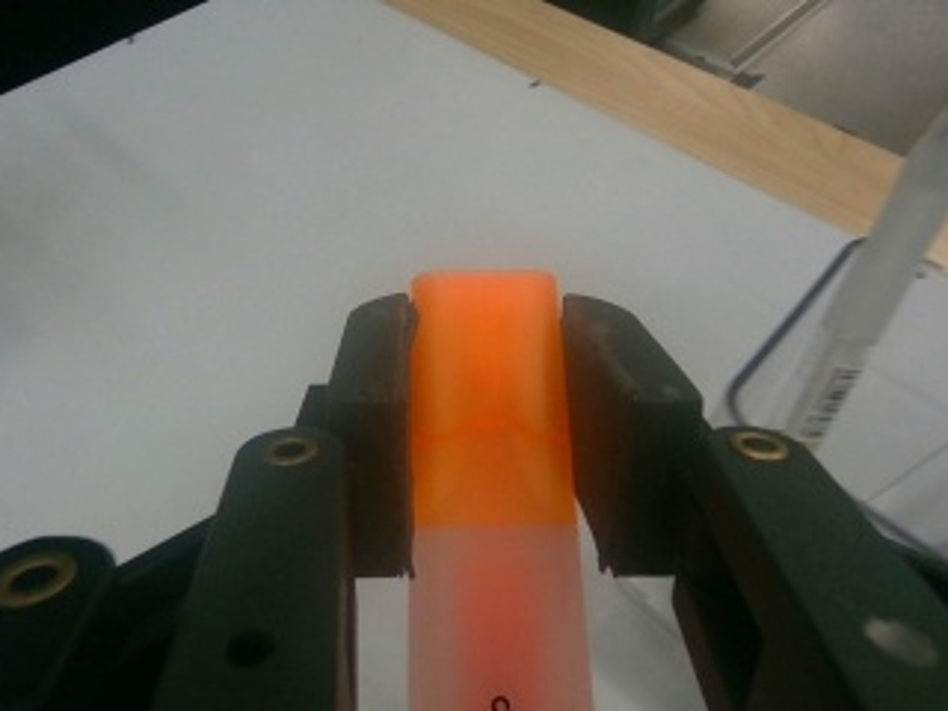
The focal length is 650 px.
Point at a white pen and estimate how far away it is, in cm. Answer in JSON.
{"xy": [946, 161], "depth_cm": 11.4}
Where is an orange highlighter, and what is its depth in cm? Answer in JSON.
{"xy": [499, 650], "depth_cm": 7.5}
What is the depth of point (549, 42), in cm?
40.1
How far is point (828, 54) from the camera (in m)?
1.606
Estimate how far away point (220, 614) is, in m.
0.049
